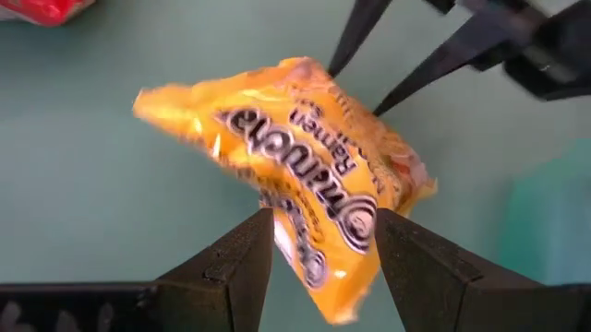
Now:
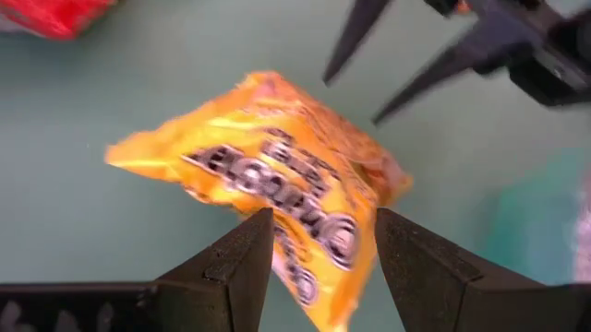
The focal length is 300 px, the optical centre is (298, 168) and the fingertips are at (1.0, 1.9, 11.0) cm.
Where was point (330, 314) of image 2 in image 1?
[337, 300]
